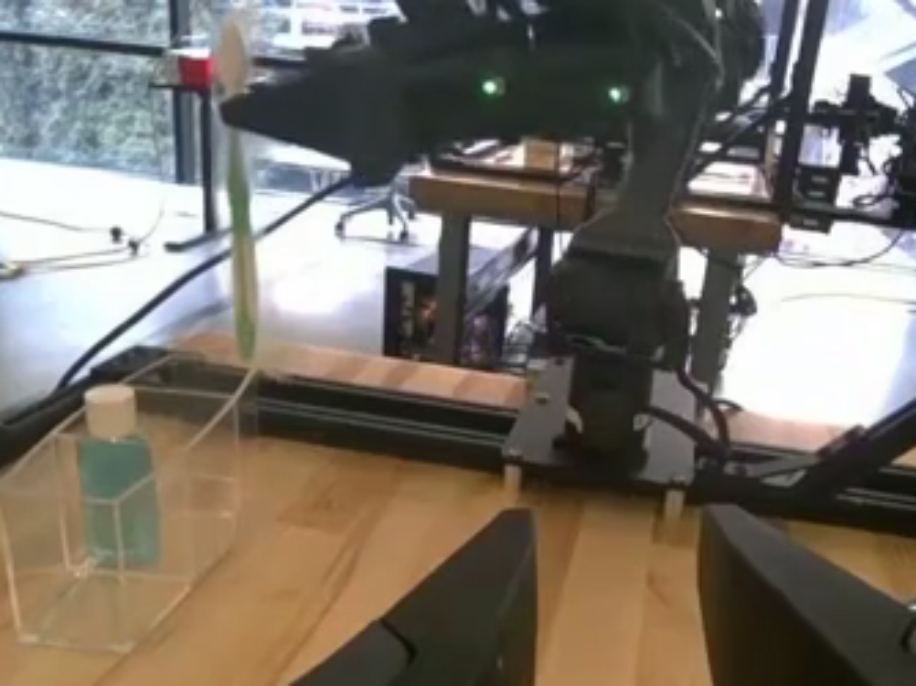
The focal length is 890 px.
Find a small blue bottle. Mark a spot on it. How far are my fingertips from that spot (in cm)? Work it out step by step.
Where the fingertips would meet: pixel (628, 542), depth ≈ 11.0 cm
Small blue bottle: pixel (116, 470), depth ≈ 42.8 cm
Forward = object depth - fingertip depth = 42.8 - 11.0 = 31.8 cm
Right of the fingertips ≈ -21.8 cm
Down from the fingertips ≈ 2.1 cm
Straight-line distance = √(forward² + right² + down²) = √(31.8² + (-21.8)² + 2.1²) = 38.6 cm
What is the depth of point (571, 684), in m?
0.409
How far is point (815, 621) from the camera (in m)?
0.074
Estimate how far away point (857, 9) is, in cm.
361.5
